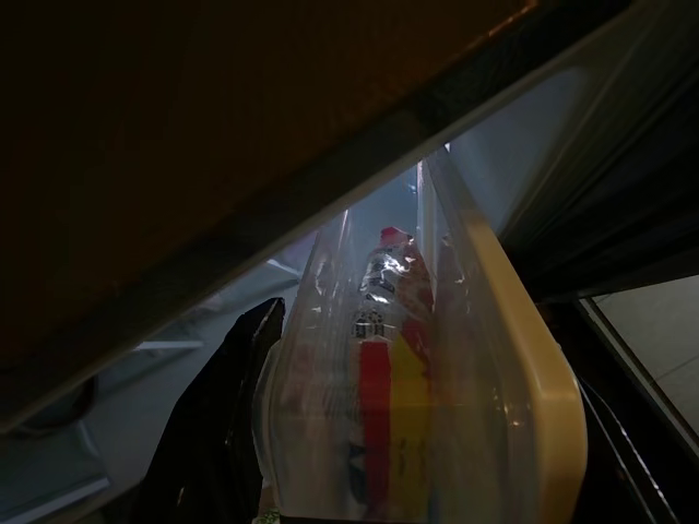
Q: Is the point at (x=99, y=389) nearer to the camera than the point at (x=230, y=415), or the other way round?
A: That would be the point at (x=230, y=415).
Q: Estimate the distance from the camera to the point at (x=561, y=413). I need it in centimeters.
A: About 6.1 cm.
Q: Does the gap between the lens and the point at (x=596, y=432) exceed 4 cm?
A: Yes.
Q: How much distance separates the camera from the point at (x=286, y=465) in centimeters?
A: Depth: 7.7 cm.
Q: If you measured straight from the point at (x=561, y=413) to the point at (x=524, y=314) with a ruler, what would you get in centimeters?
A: Roughly 1.7 cm in a straight line.
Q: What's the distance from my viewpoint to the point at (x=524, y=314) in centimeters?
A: 7.2 cm.
